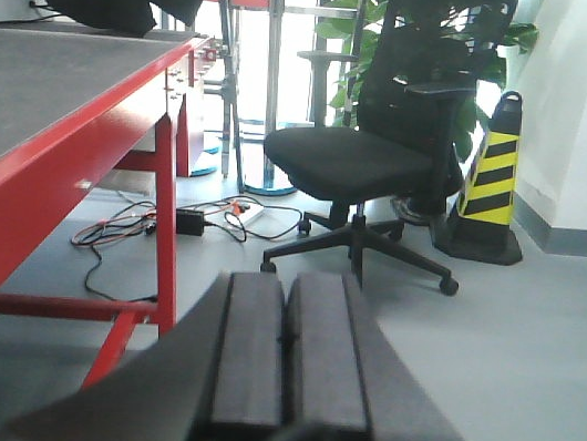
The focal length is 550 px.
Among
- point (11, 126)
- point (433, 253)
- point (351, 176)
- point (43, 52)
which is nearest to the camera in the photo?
point (11, 126)

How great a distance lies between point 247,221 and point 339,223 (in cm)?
50.6

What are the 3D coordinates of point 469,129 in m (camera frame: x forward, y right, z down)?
(2.231, 0.715, -0.375)

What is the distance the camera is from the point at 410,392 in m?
0.081

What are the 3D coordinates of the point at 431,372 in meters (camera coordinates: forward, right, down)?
(1.455, 0.358, 0.395)

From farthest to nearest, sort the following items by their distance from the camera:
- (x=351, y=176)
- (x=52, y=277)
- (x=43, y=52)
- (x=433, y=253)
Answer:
(x=433, y=253)
(x=52, y=277)
(x=351, y=176)
(x=43, y=52)

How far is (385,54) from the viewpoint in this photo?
1.857m

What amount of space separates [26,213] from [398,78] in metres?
1.523

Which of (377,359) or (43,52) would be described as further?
(43,52)

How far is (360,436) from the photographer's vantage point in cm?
7.2

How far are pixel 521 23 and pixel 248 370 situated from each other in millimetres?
2558

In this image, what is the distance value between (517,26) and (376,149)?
1.068 m

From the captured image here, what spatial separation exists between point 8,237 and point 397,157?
1.278 meters

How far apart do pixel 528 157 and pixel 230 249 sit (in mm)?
1286

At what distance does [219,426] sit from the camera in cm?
7.4

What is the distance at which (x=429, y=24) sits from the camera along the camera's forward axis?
1.755 m

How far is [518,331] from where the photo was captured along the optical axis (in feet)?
5.414

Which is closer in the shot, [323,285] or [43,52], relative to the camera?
[323,285]

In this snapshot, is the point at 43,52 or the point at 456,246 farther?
the point at 456,246

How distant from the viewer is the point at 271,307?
0.329ft

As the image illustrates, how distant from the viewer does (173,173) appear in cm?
125.1

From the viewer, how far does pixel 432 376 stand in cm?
144.7

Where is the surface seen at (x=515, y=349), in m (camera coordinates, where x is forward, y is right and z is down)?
(1.570, 0.620, 0.359)
